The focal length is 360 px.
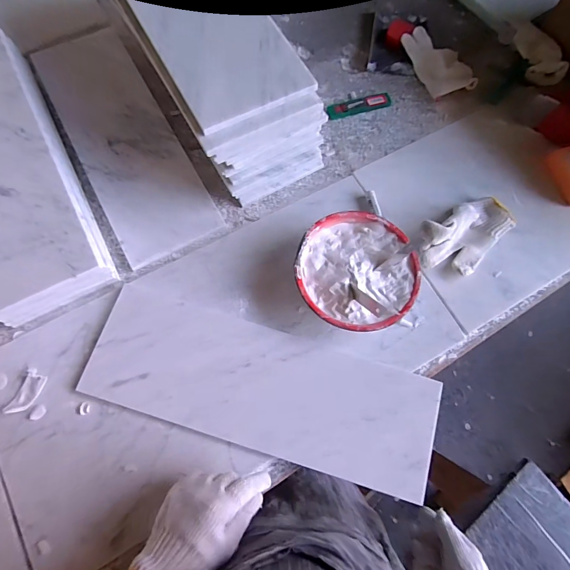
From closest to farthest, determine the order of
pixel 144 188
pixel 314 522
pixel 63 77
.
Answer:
pixel 314 522 → pixel 144 188 → pixel 63 77

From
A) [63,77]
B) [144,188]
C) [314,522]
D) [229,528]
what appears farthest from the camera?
[63,77]

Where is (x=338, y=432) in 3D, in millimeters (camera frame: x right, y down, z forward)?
(68, 188, 462)

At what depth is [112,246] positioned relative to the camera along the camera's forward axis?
54.7 centimetres

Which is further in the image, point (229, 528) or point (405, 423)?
point (405, 423)

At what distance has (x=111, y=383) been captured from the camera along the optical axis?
0.464 metres

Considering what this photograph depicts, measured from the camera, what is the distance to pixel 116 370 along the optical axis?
46.9 cm

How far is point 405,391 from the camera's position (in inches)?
18.96

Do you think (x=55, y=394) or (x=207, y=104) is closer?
(x=207, y=104)

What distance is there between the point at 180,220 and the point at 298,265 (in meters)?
0.206

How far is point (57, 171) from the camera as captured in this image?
0.495 meters

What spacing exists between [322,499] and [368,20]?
85.2cm

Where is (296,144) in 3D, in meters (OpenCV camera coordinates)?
(0.016, -0.200, 0.515)

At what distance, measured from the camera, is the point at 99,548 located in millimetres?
420

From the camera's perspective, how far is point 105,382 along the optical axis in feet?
1.524

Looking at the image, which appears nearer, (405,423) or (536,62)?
(405,423)

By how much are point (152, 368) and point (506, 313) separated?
512 mm

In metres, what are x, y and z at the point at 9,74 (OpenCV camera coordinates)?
(-0.414, -0.316, 0.544)

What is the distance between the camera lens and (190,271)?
20.96 inches

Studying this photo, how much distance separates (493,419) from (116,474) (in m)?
1.181

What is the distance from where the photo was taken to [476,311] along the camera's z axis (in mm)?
530

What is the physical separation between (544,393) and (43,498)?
1388mm

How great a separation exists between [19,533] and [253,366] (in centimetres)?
33.0
